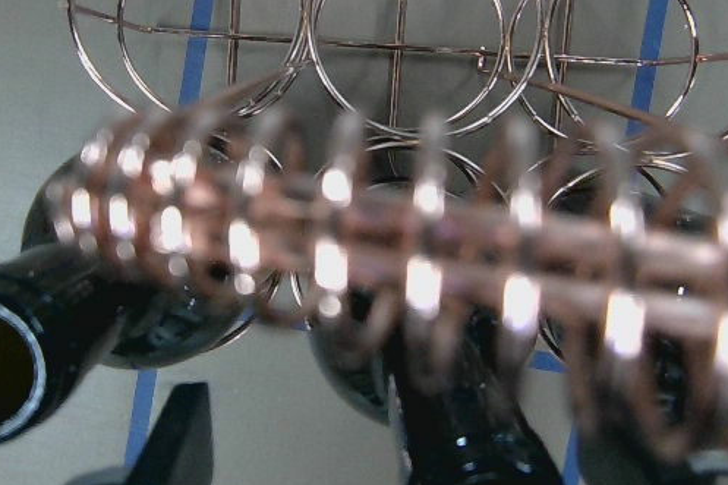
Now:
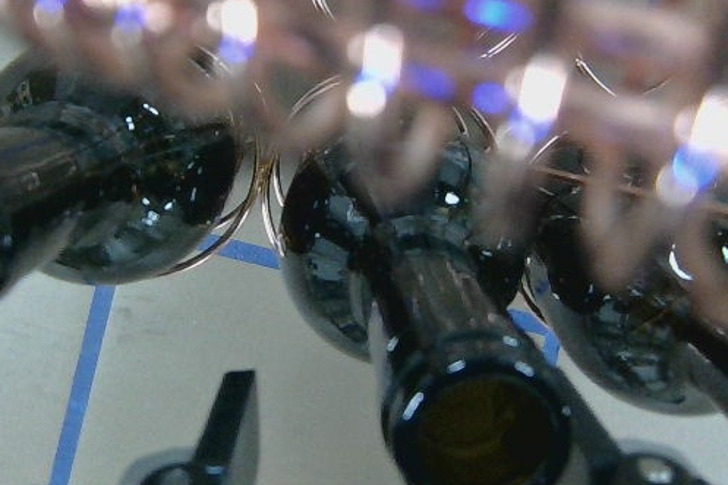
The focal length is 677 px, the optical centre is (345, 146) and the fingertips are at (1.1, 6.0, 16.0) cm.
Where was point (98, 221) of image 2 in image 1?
[144, 313]
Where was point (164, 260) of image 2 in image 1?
[205, 340]
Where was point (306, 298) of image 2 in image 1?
[335, 371]
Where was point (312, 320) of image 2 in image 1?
[340, 389]
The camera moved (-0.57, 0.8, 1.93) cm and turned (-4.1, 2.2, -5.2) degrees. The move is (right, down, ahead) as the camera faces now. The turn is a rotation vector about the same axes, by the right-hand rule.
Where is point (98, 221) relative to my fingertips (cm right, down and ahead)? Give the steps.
Match in image 1: (144, 313)
Lens distortion: small
With the camera's turn undone = (144, 313) rotated by (4.1, -2.2, 5.2) degrees = (106, 244)
Parallax in y = 244 − 221 = 23 px
Pixels from centre = 244 − 146 = 98 px
Depth = (focal length × move down − pixels from centre × move ahead) / parallax = (677 × 0.8 − 98 × 1.93) / 23 = (541.6 − 189.14) / 23 = 352.46 / 23 = 15.3 cm
Right of the camera = (x − centre x) × depth / focal length = (98 − 345) × 15.3 / 677 = -5.6 cm
Down from the camera = (y − centre y) × depth / focal length = (221 − 146) × 15.3 / 677 = 1.7 cm
Offset = (right, down, depth) − fingertips = (-5.6, 1.7, 15.3) − (1.1, 6.0, 16.0) = (-6.7, -4.3, -0.7) cm
Would the fingertips close on that exact spot? no
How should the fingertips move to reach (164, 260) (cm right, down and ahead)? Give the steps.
Match in image 1: (205, 340)
Lens distortion: small
With the camera's turn undone = (205, 340) rotated by (4.1, -2.2, 5.2) degrees = (166, 276)
Parallax in y = 276 − 260 = 16 px
Pixels from centre = 276 − 146 = 130 px
Depth = (focal length × move down − pixels from centre × move ahead) / parallax = (677 × 0.8 − 130 × 1.93) / 16 = (541.6 − 250.9) / 16 = 290.7 / 16 = 18.2 cm
Right of the camera = (x − centre x) × depth / focal length = (164 − 345) × 18.2 / 677 = -4.9 cm
Down from the camera = (y − centre y) × depth / focal length = (260 − 146) × 18.2 / 677 = 3.1 cm
Offset = (right, down, depth) − fingertips = (-4.9, 3.1, 18.2) − (1.1, 6.0, 16.0) = (-6.0, -2.9, 2.2) cm
Would the fingertips close on that exact spot? no
